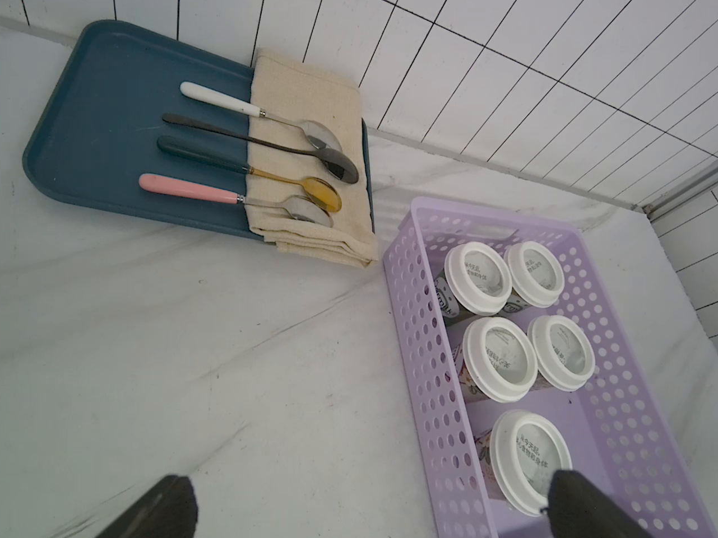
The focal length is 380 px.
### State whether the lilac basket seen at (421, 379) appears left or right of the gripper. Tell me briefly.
Right, as far as I can tell.

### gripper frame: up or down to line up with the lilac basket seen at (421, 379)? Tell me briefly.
Move the gripper down.

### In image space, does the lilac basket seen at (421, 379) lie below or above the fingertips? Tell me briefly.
In the photo, the lilac basket seen at (421, 379) is above the fingertips.

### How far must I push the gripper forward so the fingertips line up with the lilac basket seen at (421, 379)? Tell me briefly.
8.0 inches more.

